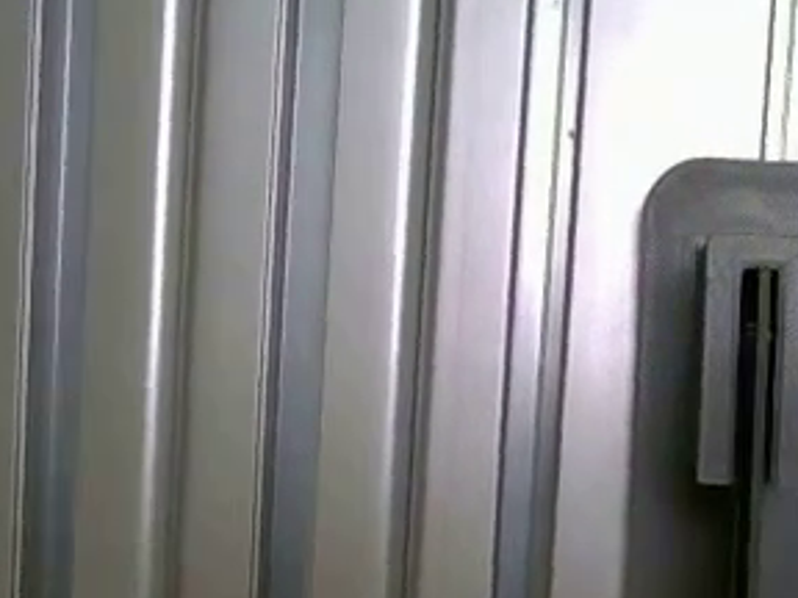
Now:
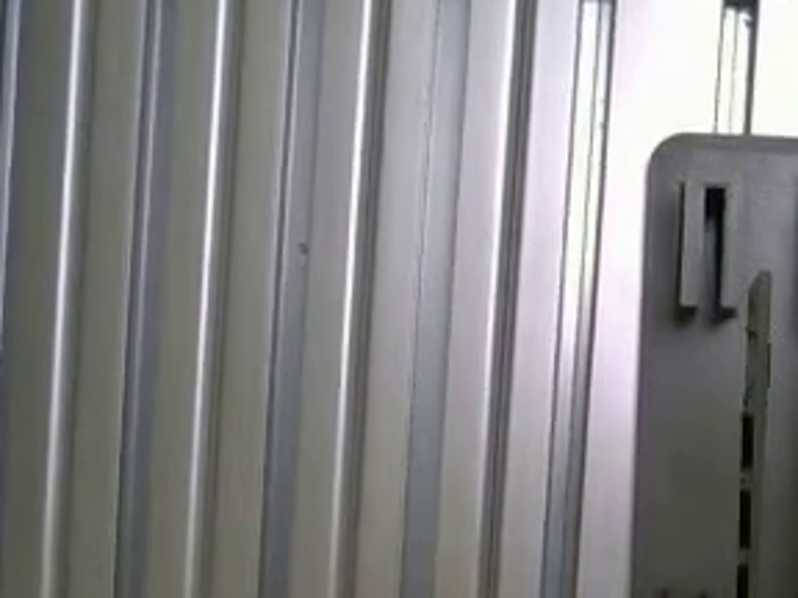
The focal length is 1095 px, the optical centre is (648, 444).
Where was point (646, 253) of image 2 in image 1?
[643, 356]
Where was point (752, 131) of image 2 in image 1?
out of view
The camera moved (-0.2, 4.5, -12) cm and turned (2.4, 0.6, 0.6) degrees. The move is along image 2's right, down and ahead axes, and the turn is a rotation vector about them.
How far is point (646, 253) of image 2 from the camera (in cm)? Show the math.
Match in image 1: (643, 356)
Lens distortion: small
Without the rotation = (643, 356) rotated by (-2.4, -0.6, -0.6) degrees = (631, 402)
Disparity in y = 402 − 253 = 149 px
Pixels from centre = 402 − 444 = -42 px
Depth = (focal length × move down − pixels from centre × move ahead) ÷ disparity = (1095 × 4.5 − (-42) × (-12)) ÷ 149 = (4927.5 − 504) ÷ 149 = 4423.5 ÷ 149 = 29.7 cm
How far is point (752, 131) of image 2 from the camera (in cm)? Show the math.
Match in image 1: out of view, so can't triangulate
Estimated depth ≈ 29.9 cm
